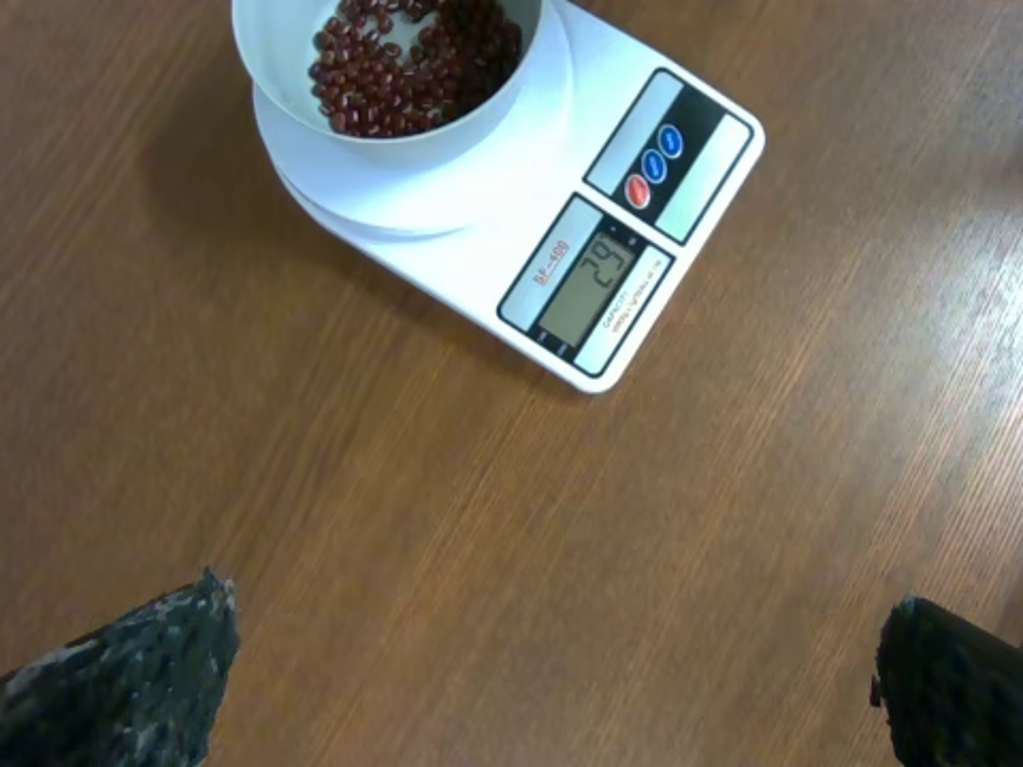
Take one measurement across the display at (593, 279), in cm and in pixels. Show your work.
Physical size ≈ 5.2 cm
Endpoints: (556, 337), (618, 242)
Size in the image = √((618 - 556)² + (337 - 242)²) = 113 px
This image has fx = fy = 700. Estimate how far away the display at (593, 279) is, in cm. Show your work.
Depth = focal length × physical size / size in the image = 700 × 5.2 / 113 = 32.2 cm
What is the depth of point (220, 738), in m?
0.307
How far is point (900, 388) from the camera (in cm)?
32.2
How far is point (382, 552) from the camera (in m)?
0.316
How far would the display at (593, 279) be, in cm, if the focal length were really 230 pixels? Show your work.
Depth = focal length × physical size / size in the image = 230 × 5.2 / 113 = 10.6 cm
